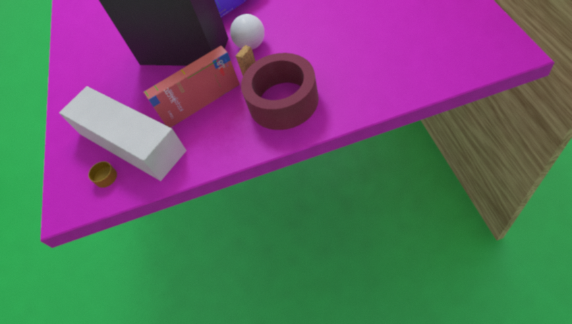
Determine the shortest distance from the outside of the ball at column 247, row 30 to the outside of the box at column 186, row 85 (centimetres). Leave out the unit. 4.8
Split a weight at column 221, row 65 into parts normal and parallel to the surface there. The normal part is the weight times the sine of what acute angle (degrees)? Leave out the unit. 0
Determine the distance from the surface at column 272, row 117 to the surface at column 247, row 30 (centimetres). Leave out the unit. 17.2
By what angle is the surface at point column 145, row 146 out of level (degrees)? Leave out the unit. 0
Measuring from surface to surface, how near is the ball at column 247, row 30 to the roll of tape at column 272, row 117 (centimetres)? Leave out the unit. 6.3
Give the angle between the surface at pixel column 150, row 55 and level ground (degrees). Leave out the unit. 90
